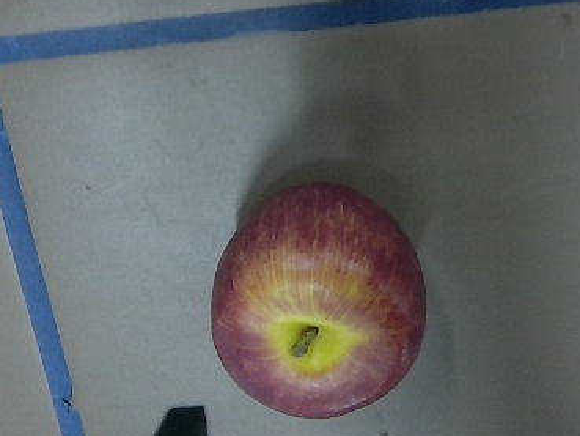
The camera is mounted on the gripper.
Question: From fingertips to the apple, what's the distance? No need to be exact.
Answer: 90mm

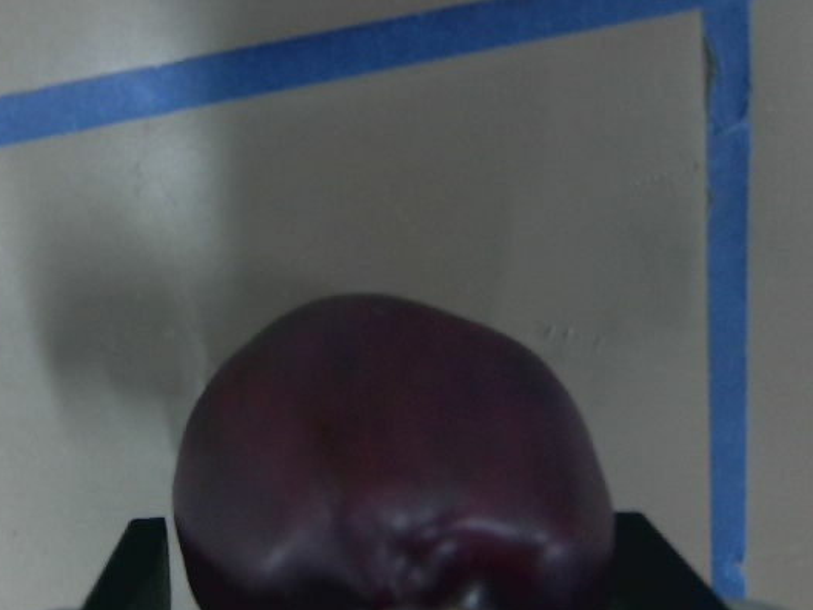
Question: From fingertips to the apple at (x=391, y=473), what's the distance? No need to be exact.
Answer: 48mm

